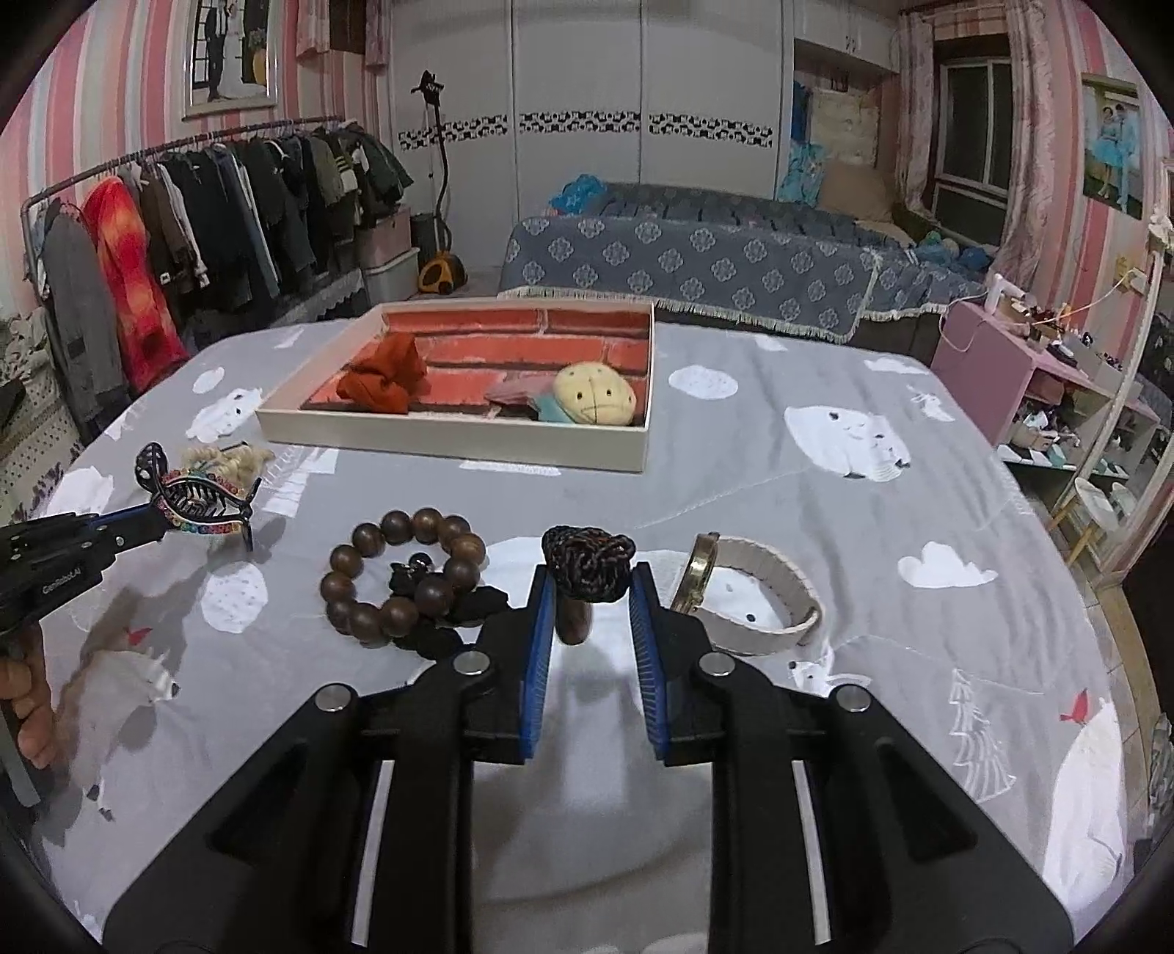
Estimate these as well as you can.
To swap the places of the black scrunchie near (588,564) and the rust-coloured scrunchie near (381,382), which way in the image must the black scrunchie near (588,564) move, left or right?
(A) right (B) left
B

If the rust-coloured scrunchie near (381,382) slid into the black scrunchie near (588,564), which way would the black scrunchie near (588,564) get knocked from the camera's view, right or left?
(A) right (B) left
A

If you rotated this photo by 180 degrees, would the rust-coloured scrunchie near (381,382) be the lower of the two, compared with the black scrunchie near (588,564)?
(A) yes (B) no
A

